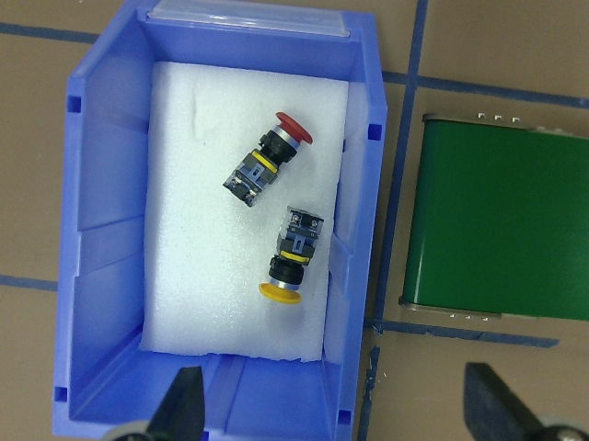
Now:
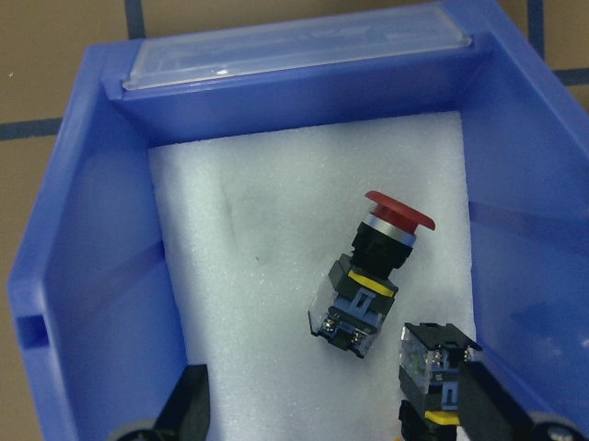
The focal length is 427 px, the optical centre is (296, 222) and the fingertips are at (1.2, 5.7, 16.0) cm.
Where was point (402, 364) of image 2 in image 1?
[280, 231]
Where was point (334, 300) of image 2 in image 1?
[240, 168]
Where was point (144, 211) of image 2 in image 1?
[142, 95]
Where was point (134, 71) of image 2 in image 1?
[157, 7]
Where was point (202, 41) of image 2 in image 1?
[205, 2]
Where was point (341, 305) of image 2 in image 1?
[244, 171]
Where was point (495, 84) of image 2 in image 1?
[357, 61]
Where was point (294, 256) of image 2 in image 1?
[228, 147]
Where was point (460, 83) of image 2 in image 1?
[346, 61]
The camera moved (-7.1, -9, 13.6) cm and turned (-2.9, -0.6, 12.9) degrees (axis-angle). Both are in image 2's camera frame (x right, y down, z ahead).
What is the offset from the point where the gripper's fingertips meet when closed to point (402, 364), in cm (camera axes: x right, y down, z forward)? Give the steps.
Match in image 1: (280, 231)
Lens distortion: small
Corrected for the turn = (280, 231) rotated by (2.9, 0.6, -12.9) degrees = (284, 212)
Parallax in y = 212 − 364 = -152 px
Pixels from centre = 212 − 222 = -10 px
Depth = (focal length × move down − pixels from centre × move ahead) / parallax = (427 × (-9) − (-10) × 13.6) / (-152) = (-3843 − (-136)) / (-152) = -3707 / (-152) = 24.4 cm
Right of the camera = (x − centre x) × depth / focal length = (402 − 296) × 24.4 / 427 = 6.1 cm
Down from the camera = (y − centre y) × depth / focal length = (364 − 222) × 24.4 / 427 = 8.1 cm
From the fingertips = (right, down, depth) − fingertips = (6.1, 8.1, 24.4) − (1.2, 5.7, 16.0) = (4.9, 2.4, 8.4) cm
Between the fingers? no
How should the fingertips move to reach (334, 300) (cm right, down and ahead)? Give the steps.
Match in image 1: (240, 168)
Lens distortion: small
Corrected for the turn = (240, 168) rotated by (2.9, 0.6, -12.9) degrees = (231, 160)
Parallax in y = 160 − 300 = -140 px
Pixels from centre = 160 − 222 = -62 px
Depth = (focal length × move down − pixels from centre × move ahead) / parallax = (427 × (-9) − (-62) × 13.6) / (-140) = (-3843 − (-843.2)) / (-140) = -2999.8 / (-140) = 21.4 cm
Right of the camera = (x − centre x) × depth / focal length = (334 − 296) × 21.4 / 427 = 1.9 cm
Down from the camera = (y − centre y) × depth / focal length = (300 − 222) × 21.4 / 427 = 3.9 cm
From the fingertips = (right, down, depth) − fingertips = (1.9, 3.9, 21.4) − (1.2, 5.7, 16.0) = (0.7, -1.8, 5.4) cm
Between the fingers? no
